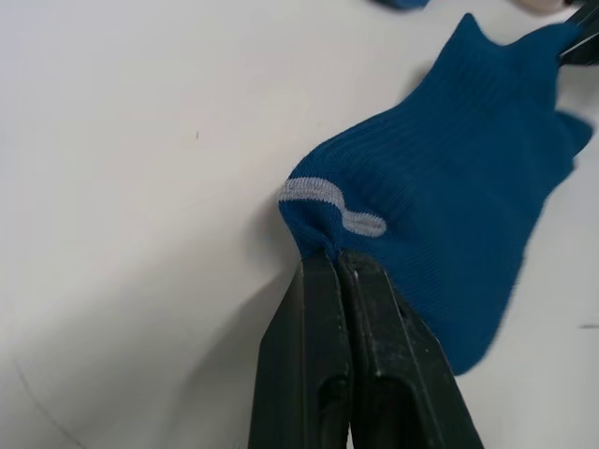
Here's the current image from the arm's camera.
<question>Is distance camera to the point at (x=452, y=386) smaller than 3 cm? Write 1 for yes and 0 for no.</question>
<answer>0</answer>
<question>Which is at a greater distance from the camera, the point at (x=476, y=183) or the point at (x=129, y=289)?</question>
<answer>the point at (x=476, y=183)</answer>
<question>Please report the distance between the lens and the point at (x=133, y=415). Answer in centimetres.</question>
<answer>about 8.9 cm</answer>
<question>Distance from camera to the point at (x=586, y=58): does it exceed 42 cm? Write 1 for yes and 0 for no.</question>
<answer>0</answer>
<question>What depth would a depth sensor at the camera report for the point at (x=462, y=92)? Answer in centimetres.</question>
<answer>about 16.5 cm</answer>
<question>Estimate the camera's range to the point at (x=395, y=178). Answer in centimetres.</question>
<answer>about 11.9 cm</answer>
